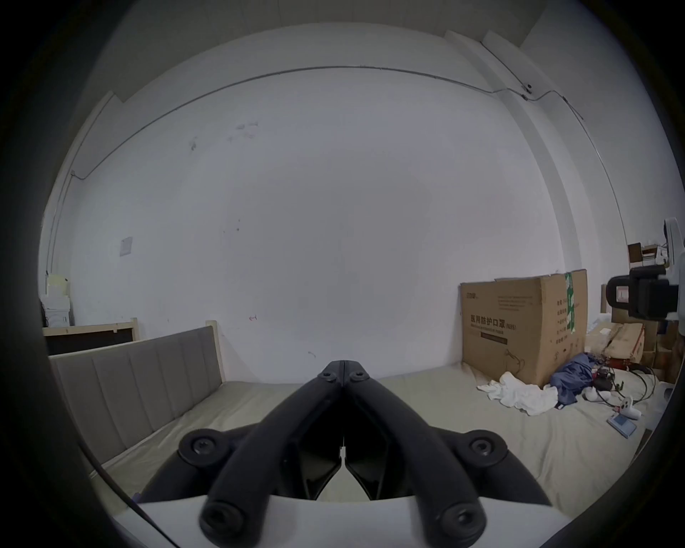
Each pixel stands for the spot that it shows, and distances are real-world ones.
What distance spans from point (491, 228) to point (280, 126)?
1.72m

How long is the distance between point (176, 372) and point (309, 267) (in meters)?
0.88

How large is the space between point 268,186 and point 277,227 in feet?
0.99

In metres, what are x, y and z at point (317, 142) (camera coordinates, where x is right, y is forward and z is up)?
(-0.174, 1.202, 0.915)

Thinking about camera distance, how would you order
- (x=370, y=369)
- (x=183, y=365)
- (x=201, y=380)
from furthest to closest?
(x=370, y=369) → (x=201, y=380) → (x=183, y=365)

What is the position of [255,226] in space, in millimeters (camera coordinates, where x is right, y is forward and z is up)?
(-530, 1141, 298)

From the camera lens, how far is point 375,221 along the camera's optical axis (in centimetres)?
115.1

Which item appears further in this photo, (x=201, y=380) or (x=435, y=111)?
(x=435, y=111)

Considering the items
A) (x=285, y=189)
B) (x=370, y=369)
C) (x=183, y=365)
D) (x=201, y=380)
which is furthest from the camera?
(x=285, y=189)

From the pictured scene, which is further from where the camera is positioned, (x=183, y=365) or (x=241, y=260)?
(x=241, y=260)

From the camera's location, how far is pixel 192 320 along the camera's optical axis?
3.531 ft

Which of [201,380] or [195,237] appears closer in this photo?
[201,380]

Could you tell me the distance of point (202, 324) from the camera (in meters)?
1.08

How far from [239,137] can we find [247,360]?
160.9 cm

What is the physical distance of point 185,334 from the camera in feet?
2.54

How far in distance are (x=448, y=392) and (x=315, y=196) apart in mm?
1274

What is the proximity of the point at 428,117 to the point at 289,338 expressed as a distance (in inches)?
76.58

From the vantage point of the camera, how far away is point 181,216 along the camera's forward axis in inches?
44.95

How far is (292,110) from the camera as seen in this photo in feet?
4.05

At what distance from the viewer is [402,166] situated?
1190 mm

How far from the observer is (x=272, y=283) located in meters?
1.11

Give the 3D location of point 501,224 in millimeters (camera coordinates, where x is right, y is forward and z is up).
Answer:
(1170, 1163, 370)

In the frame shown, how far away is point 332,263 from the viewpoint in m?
1.12
